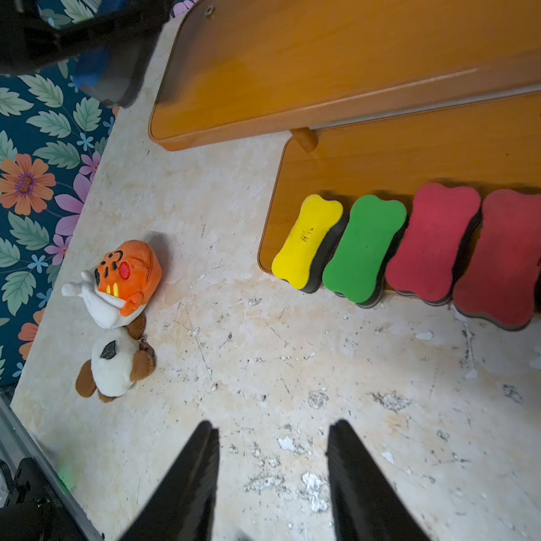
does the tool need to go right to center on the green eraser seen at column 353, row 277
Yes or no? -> Yes
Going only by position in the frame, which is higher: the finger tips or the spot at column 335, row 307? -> The spot at column 335, row 307
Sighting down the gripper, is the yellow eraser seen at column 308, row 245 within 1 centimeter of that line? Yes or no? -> No
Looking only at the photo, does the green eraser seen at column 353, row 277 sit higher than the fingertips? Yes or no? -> Yes
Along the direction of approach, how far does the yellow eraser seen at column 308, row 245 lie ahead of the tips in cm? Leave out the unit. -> 15.3
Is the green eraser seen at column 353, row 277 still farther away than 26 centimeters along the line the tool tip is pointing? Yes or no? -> No
